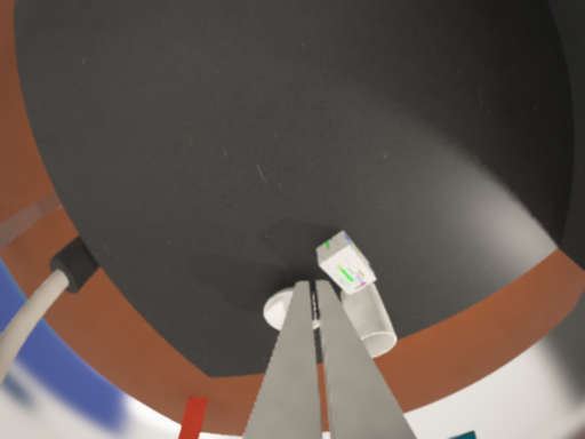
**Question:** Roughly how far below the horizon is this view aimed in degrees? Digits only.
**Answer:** 64

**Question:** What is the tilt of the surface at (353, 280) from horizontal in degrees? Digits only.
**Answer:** 0

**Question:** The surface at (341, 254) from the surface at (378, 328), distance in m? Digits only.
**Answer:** 0.09

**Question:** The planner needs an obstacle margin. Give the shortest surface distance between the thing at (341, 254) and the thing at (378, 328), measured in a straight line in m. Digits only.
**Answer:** 0.01

